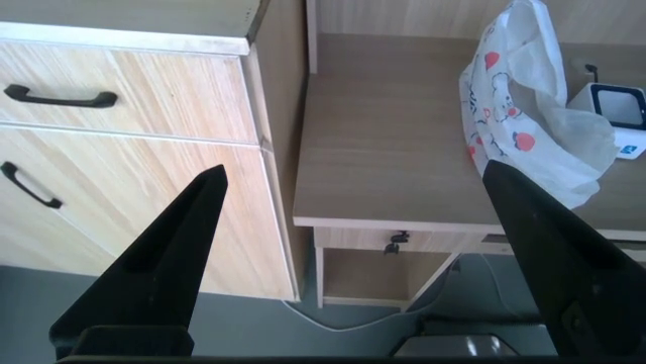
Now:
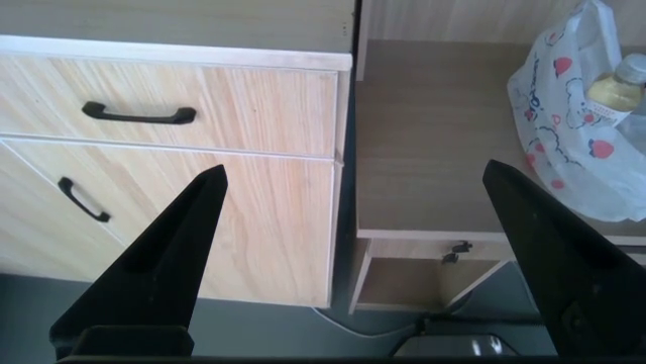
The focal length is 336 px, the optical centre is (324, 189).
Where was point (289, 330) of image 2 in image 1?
[257, 322]
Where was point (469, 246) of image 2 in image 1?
[407, 236]
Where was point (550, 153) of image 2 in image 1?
[487, 145]
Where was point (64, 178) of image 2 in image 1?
[7, 163]
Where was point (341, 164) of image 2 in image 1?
[271, 151]
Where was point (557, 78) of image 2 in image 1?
[487, 72]
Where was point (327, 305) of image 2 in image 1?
[295, 298]
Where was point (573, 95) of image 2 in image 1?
[499, 89]
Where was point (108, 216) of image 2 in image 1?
[60, 203]
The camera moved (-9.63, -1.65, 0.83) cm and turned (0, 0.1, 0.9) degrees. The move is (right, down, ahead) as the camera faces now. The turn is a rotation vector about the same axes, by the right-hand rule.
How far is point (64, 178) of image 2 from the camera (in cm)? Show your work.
In image 1: (7, 163)
Lens distortion: small
Without the rotation = (7, 163) rotated by (0, -0.1, -0.9) degrees = (6, 168)
Shift in x = 6 - 64 = -58 px
Pixels from centre = 6 - 324 = -318 px
Depth = (focal length * move right - pixels from centre * move ahead) / shift = (336 * (-9.63) - (-318) * 0.83) / (-58) = (-3235.68 - (-263.94)) / (-58) = -2971.74 / (-58) = 51.2 cm
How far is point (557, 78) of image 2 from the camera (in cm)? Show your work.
In image 1: (487, 72)
Lens distortion: small
Without the rotation = (487, 72) rotated by (0, -0.1, -0.9) degrees = (484, 70)
Shift in x = 484 - 557 = -73 px
Pixels from centre = 484 - 324 = 160 px
Depth = (focal length * move right - pixels from centre * move ahead) / shift = (336 * (-9.63) - 160 * 0.83) / (-73) = (-3235.68 - 132.8) / (-73) = -3368.48 / (-73) = 46.1 cm
